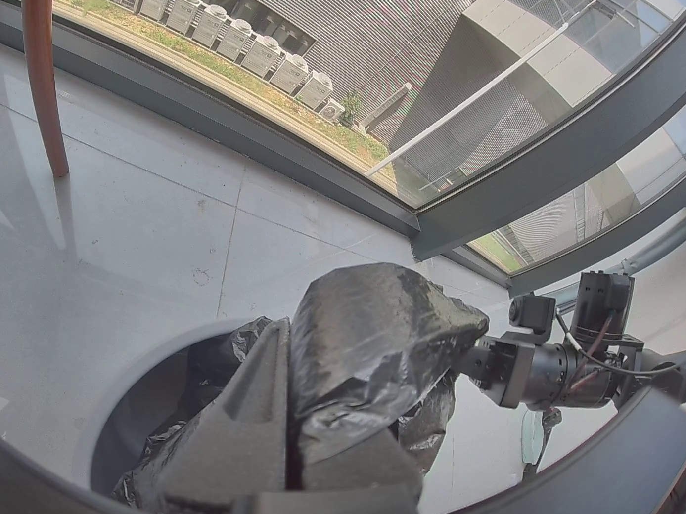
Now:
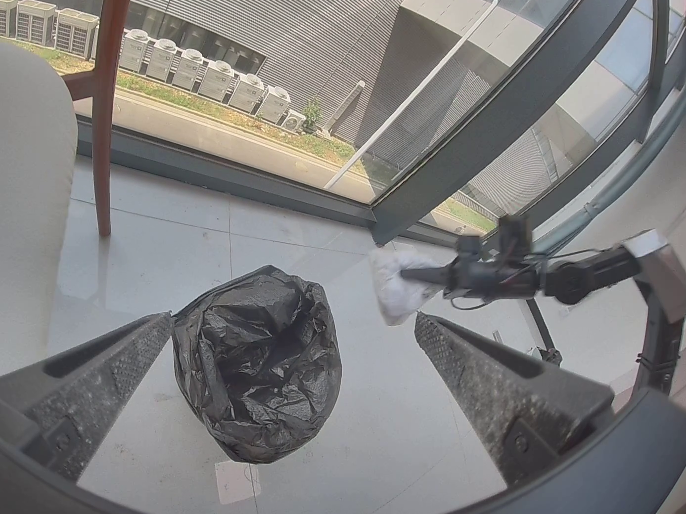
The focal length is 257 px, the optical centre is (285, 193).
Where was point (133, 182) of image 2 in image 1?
[121, 114]
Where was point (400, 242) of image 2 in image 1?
[440, 262]
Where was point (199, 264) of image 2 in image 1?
[182, 242]
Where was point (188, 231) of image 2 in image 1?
[178, 193]
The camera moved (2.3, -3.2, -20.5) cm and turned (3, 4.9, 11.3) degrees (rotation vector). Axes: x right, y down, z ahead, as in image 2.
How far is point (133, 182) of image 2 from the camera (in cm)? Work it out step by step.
Same point in image 1: (121, 114)
Lens distortion: too large to triangulate
Estimated depth ~ 62.1 cm
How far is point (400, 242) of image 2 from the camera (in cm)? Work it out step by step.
Same point in image 1: (440, 262)
Lens distortion: too large to triangulate
Estimated depth ~ 119.8 cm
